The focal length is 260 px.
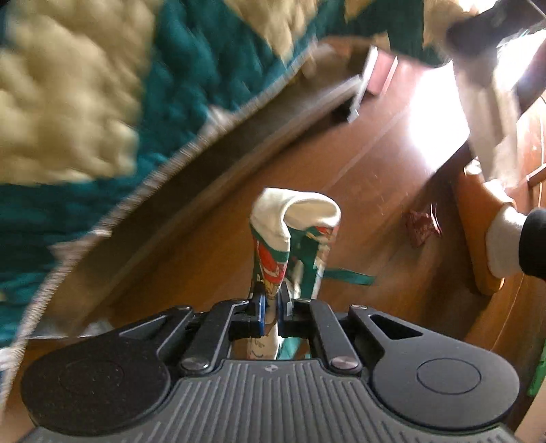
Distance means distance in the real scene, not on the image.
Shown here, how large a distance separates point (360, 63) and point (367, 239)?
26.4cm

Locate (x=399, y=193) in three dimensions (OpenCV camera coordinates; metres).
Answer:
(0.209, -0.057, 0.377)

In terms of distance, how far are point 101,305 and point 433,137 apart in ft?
2.020

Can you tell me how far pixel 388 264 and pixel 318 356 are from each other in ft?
1.044

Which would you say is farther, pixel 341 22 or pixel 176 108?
pixel 341 22

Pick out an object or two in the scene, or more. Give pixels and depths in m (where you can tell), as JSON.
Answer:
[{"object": "wooden floor", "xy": [375, 164], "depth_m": 0.393}, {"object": "red scrap", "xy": [421, 227], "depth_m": 0.339}, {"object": "printed wrapper", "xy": [293, 239]}]

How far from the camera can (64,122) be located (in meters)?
0.075

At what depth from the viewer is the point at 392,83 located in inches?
18.12

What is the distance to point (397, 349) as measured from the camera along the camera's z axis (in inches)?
2.38

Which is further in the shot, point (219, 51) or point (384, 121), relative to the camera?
point (384, 121)

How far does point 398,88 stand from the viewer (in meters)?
0.458

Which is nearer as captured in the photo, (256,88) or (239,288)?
(256,88)

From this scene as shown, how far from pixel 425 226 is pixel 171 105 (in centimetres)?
36.1

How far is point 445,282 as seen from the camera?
0.330m

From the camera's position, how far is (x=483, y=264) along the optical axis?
0.311m

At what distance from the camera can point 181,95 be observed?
120 millimetres

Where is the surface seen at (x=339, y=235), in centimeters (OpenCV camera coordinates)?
(9.7, 1.1, 35.6)

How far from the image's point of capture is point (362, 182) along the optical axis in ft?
1.255
